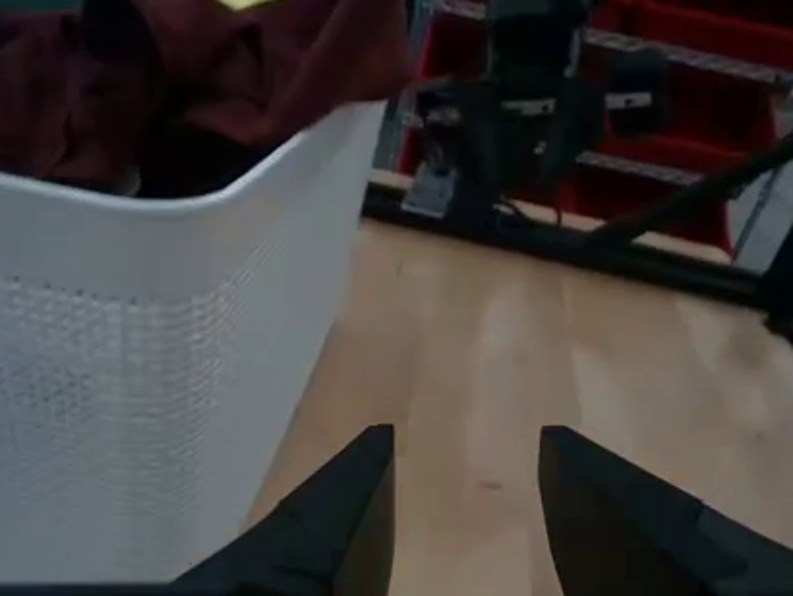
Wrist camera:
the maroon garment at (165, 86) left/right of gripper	left
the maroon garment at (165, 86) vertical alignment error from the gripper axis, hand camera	67 mm up
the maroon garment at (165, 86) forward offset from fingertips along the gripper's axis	150 mm
